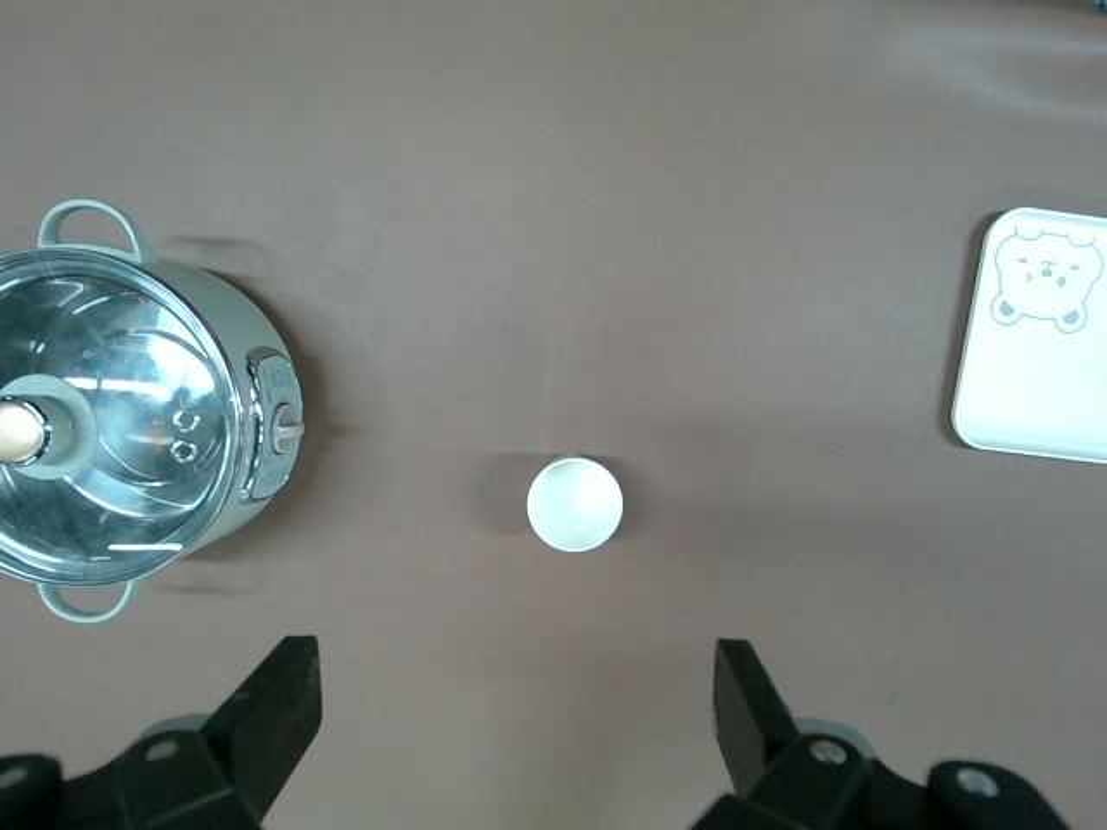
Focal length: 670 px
range to the cup: 55.0 centimetres.
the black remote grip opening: Not in frame.
